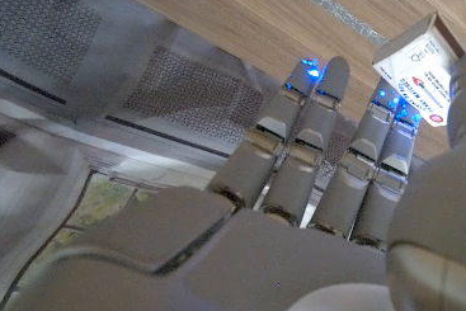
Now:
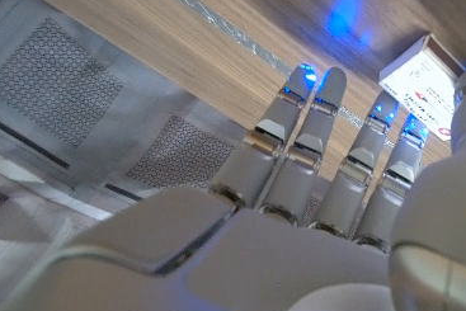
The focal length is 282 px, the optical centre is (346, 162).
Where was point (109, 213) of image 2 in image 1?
[115, 143]
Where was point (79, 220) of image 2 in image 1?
[87, 151]
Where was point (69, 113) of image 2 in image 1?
[52, 50]
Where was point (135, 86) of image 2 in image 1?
[113, 18]
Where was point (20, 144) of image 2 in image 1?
[11, 83]
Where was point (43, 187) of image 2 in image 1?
[46, 123]
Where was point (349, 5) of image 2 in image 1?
out of view
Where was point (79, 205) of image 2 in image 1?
[84, 137]
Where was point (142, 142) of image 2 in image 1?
[133, 75]
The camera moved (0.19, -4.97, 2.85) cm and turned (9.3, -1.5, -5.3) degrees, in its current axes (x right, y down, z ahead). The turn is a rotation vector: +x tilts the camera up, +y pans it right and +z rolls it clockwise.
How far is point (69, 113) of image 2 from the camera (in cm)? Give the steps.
Same point in image 1: (52, 50)
Lens distortion: small, but non-square pixels can throw off triangulation
Depth by eye: about 37.9 cm
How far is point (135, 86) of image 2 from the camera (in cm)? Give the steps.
Same point in image 1: (113, 18)
Lens distortion: small, but non-square pixels can throw off triangulation
Depth by eye: about 41.0 cm
